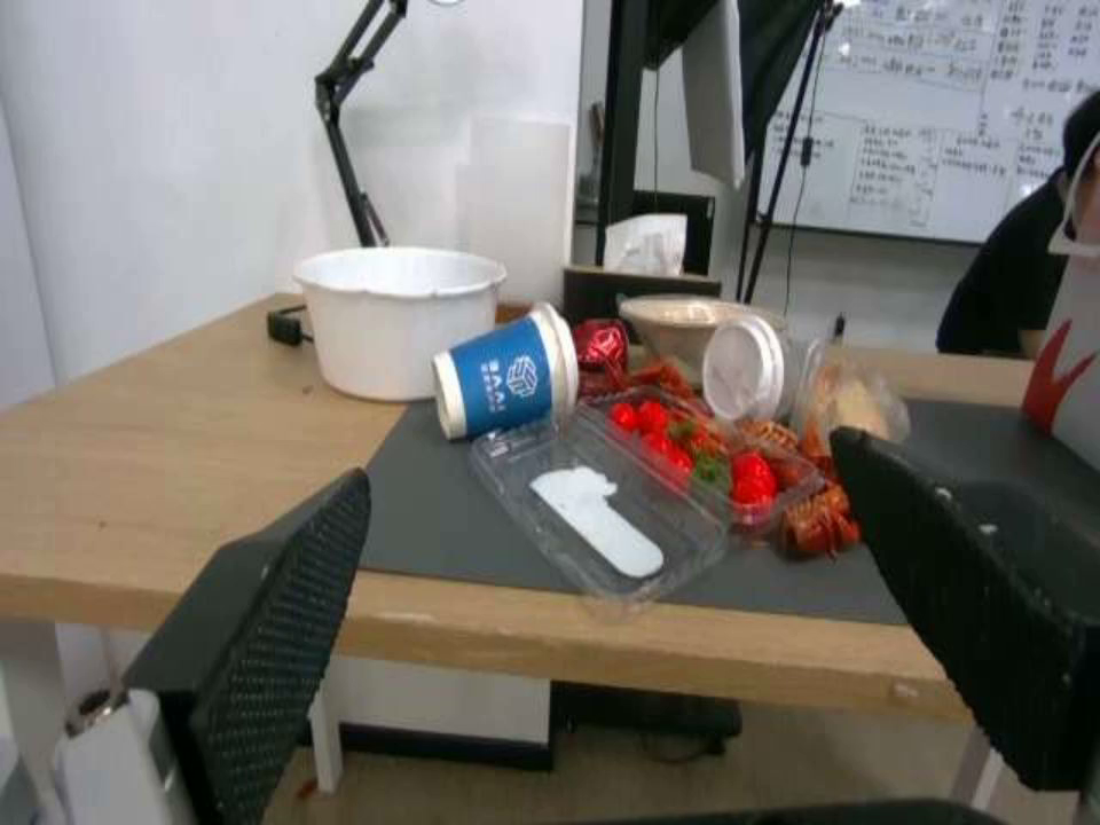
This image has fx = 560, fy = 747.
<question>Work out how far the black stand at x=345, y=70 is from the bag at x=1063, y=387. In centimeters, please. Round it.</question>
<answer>about 86 centimeters</answer>
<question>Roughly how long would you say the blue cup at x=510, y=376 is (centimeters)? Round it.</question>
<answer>about 12 centimeters</answer>
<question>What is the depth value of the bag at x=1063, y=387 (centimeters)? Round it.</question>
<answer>about 57 centimeters</answer>
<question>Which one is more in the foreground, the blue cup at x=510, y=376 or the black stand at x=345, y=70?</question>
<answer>the blue cup</answer>
